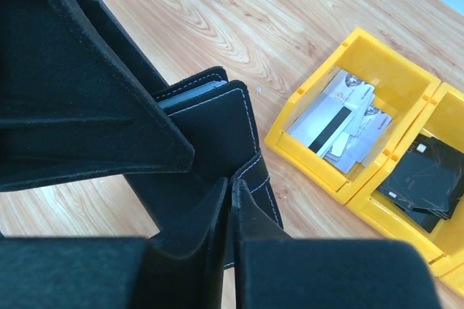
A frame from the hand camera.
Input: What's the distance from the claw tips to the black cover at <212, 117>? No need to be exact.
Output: 0.04 metres
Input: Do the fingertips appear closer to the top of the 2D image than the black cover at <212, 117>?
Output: no
